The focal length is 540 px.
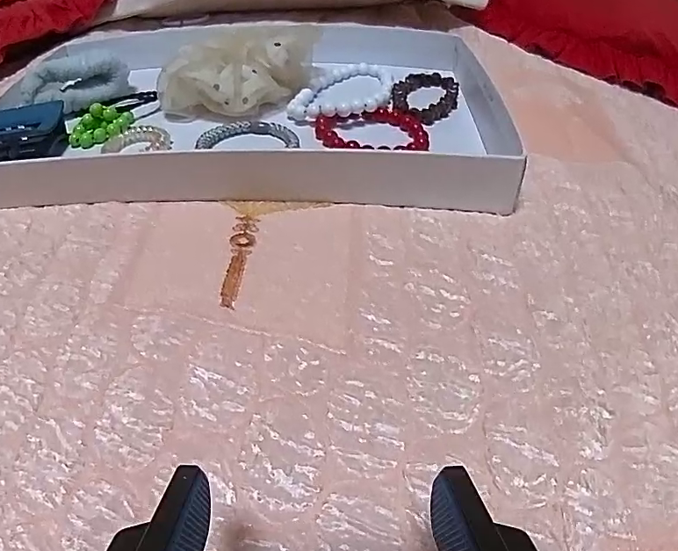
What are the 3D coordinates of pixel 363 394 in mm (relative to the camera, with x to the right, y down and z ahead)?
(9, 41, 187)

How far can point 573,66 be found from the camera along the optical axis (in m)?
0.465

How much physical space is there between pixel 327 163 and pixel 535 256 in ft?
0.357

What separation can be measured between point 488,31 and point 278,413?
1.518ft

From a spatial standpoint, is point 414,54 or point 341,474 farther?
point 414,54

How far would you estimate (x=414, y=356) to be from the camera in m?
0.202

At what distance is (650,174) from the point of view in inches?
12.58

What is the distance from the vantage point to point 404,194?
0.268 m

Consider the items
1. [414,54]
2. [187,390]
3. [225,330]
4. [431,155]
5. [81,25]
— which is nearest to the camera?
[187,390]

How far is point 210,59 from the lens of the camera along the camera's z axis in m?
0.342

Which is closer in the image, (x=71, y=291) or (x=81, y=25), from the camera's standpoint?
(x=71, y=291)

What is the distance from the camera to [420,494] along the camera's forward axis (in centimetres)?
15.9

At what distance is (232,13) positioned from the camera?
54.6cm

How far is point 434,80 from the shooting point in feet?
1.265

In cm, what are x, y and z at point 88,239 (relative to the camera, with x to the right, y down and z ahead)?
(-12.4, -2.0, 25.0)

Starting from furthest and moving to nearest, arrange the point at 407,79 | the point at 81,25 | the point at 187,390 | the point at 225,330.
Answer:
the point at 81,25
the point at 407,79
the point at 225,330
the point at 187,390

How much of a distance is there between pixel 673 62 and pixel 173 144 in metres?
0.466

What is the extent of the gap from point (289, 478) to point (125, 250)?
0.141m

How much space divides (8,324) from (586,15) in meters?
0.559

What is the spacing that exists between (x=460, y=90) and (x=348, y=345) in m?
0.264

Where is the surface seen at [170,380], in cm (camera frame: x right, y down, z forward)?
(-6.1, 3.7, 18.9)

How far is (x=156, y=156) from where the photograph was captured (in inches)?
10.06

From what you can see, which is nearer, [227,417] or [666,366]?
[227,417]
